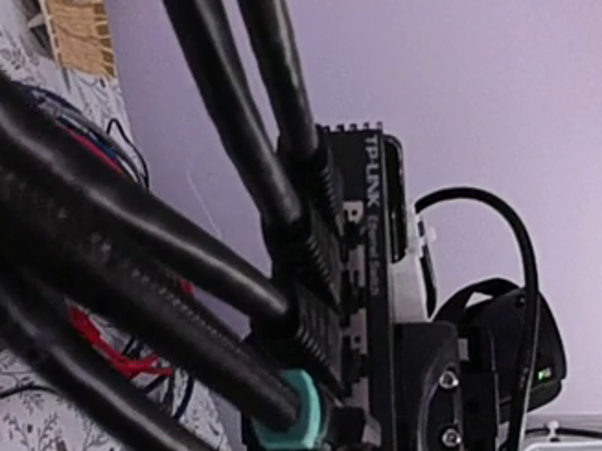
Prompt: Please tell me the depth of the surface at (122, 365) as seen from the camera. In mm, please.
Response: I'd estimate 434 millimetres.

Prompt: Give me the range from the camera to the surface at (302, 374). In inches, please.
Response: It's 3.3 inches away.

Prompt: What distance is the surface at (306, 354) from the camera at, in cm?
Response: 9.7 centimetres.

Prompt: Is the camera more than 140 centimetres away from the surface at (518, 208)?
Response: No

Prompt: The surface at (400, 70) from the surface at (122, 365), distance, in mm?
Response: Close to 499 millimetres.

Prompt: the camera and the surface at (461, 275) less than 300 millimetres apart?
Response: No

